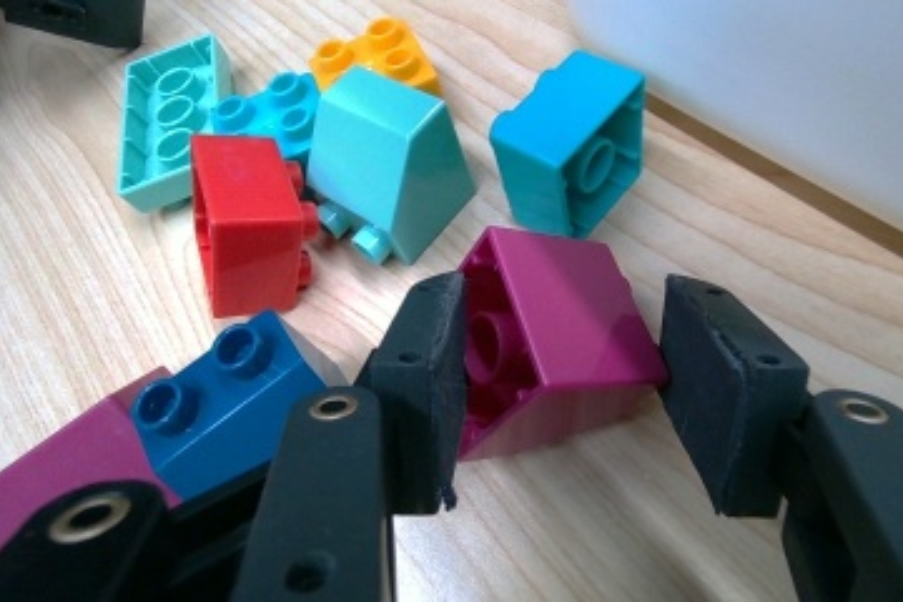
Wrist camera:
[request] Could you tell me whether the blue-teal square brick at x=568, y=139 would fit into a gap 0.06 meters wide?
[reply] yes
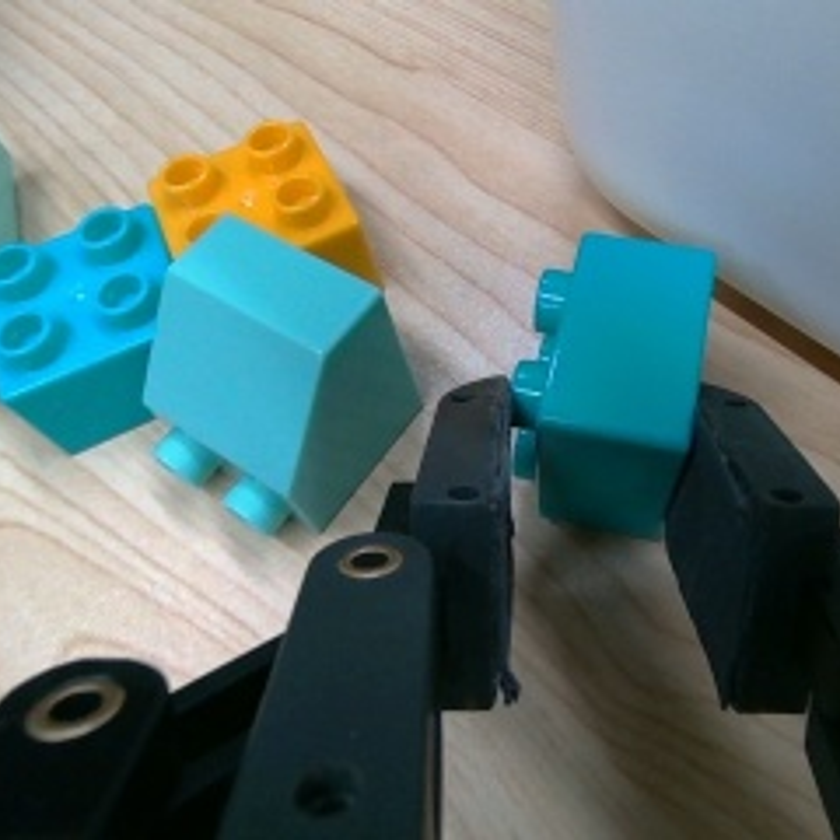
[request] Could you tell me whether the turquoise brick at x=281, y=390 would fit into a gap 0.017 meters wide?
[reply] no
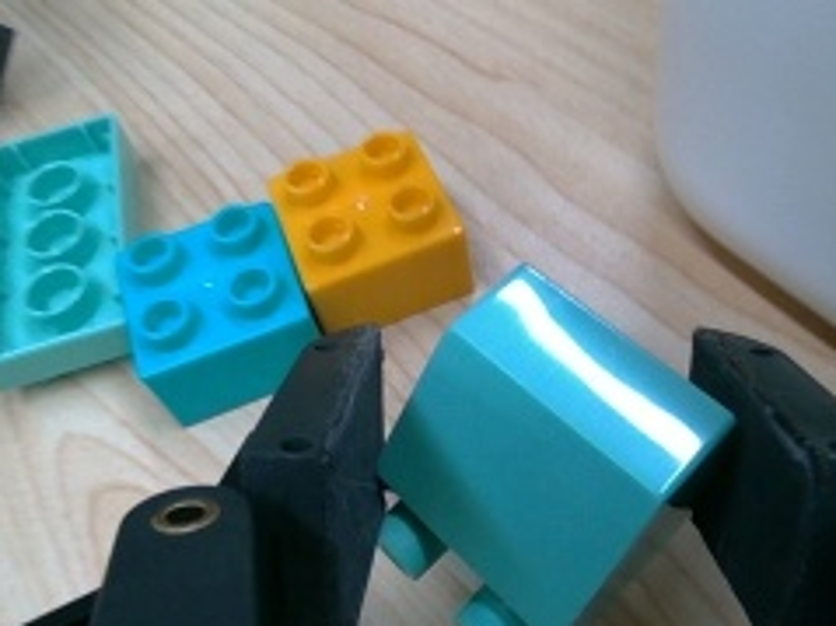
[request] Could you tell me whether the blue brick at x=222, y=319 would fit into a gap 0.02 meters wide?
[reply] no
